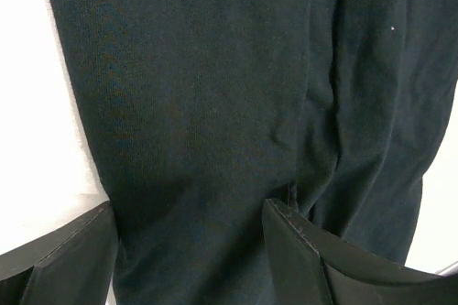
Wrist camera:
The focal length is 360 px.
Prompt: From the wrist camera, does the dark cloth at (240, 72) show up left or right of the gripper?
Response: right

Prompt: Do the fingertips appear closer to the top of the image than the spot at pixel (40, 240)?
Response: yes

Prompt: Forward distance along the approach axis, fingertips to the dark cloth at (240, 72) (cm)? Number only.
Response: 4.3

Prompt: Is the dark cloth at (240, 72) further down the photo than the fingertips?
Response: no

